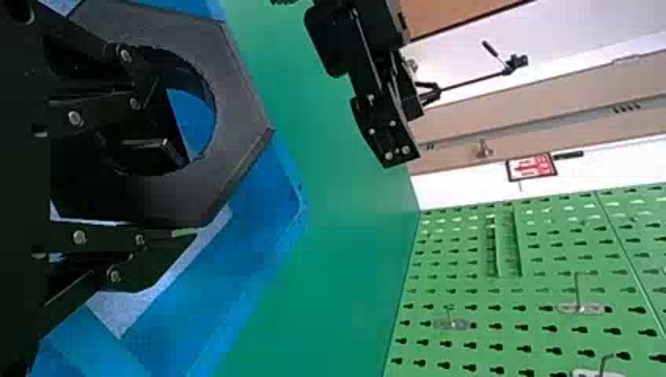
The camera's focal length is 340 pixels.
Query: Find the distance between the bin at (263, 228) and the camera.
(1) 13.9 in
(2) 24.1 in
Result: (1)
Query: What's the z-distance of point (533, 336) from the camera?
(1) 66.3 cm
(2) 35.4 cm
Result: (1)
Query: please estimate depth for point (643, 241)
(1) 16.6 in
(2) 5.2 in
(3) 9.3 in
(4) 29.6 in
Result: (4)
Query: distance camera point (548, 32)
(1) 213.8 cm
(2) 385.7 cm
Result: (1)
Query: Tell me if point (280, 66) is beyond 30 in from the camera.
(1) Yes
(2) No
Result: (2)
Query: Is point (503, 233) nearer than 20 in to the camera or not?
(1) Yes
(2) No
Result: (2)
